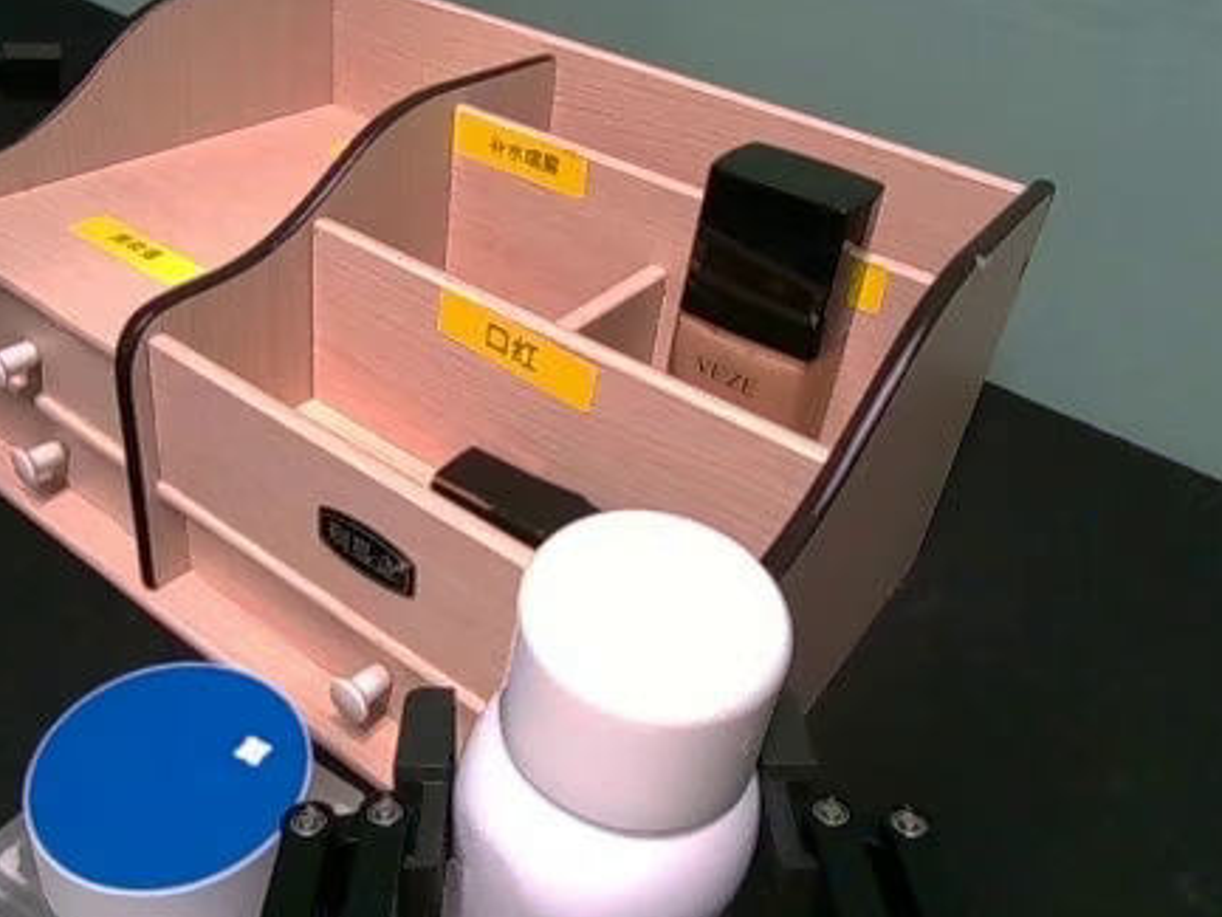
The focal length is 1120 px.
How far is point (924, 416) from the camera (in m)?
0.272
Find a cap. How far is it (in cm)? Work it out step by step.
Pixel: (653, 650)
Edges: (618, 829), (674, 518)
Size in the image = sqrt((674 - 618)^2 + (829 - 518)^2) = 316 px
Real size: about 3.9 cm
Distance from the camera = focal length * real size / size in the image = 1120 * 3.9 / 316 = 13.8 cm
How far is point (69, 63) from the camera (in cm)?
70.5
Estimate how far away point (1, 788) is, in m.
0.268
